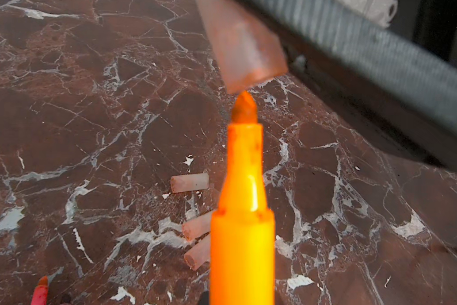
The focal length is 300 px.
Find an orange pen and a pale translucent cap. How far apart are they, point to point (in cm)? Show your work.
Orange pen: at (242, 218), depth ≈ 6.4 cm
Pale translucent cap: at (245, 44), depth ≈ 6.4 cm
Offset in the image plane ≈ 3.5 cm
Depth offset = 6.4 - 6.4 = 0.0 cm
Straight-line distance = sqrt(offset in the image plane^2 + depth offset^2) = sqrt(3.5^2 + 0.0^2) = 3.5 cm
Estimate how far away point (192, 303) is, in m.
0.231
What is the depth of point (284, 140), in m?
0.407
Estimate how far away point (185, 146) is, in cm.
33.8
